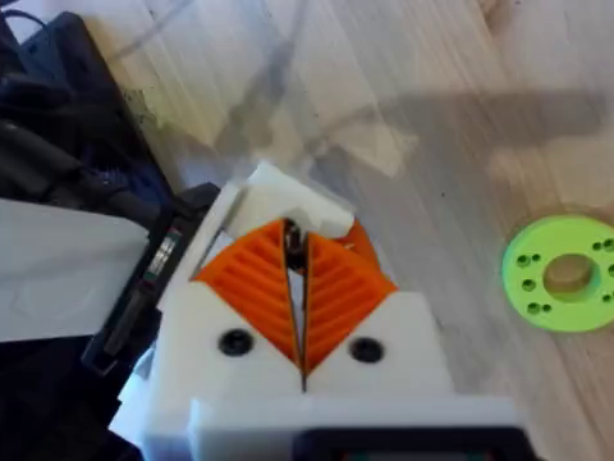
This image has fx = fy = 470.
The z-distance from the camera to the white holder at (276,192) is 21.4 cm.
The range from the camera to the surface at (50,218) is 18.2 cm.
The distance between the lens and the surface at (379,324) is 15.2 cm.
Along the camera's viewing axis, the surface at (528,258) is 35.3 cm out.
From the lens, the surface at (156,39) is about 38.9 cm away.
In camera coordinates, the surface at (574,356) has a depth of 38.0 cm.
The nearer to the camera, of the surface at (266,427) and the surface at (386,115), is the surface at (266,427).
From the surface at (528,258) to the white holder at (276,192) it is 22.9 cm.
